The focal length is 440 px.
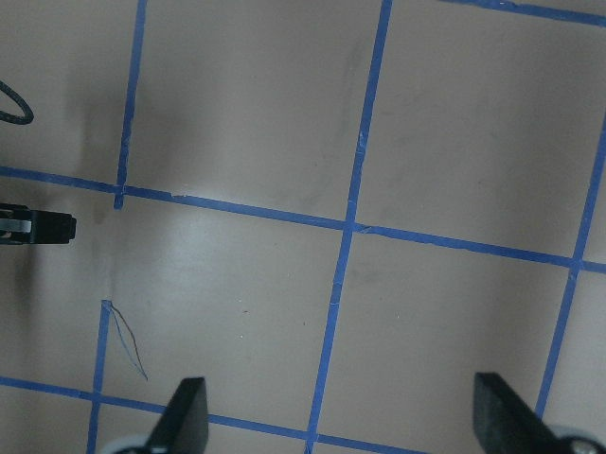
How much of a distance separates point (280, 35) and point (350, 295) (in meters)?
0.278

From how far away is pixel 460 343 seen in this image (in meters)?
0.476

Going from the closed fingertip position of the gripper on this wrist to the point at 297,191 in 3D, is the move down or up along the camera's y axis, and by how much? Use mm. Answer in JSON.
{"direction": "up", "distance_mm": 97}

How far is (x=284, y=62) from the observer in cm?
44.3

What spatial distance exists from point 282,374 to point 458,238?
0.793 feet

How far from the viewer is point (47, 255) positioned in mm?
485

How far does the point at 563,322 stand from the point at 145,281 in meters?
0.454

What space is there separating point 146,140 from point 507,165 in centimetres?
37.4

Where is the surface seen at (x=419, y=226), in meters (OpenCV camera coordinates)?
(0.122, -0.002, 0.461)

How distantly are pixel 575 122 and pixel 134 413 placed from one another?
568mm

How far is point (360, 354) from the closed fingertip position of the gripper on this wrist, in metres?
0.336

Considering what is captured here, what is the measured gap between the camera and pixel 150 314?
48.8 cm

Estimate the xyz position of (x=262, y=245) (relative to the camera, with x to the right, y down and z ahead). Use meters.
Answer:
(-0.044, 0.018, 0.472)

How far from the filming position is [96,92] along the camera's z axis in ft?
1.503

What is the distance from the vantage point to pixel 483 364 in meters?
0.479

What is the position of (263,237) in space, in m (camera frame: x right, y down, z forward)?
(-0.043, 0.010, 0.470)

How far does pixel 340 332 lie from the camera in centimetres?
48.1

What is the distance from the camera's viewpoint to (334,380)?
0.489 meters

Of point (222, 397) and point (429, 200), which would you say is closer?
point (429, 200)

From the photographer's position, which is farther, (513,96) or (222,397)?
(222,397)

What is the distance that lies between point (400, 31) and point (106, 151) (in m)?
0.327

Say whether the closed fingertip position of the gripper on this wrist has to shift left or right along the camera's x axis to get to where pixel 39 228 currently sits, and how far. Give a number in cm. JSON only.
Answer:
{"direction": "left", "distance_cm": 24.0}

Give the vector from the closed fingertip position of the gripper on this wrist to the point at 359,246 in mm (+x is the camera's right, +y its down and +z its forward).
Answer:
(47, -39, 307)

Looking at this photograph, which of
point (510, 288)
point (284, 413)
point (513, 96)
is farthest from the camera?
point (284, 413)

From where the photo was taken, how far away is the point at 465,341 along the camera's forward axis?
47.6cm

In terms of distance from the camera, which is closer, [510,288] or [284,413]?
[510,288]

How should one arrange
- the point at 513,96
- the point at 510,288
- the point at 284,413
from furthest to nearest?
1. the point at 284,413
2. the point at 510,288
3. the point at 513,96
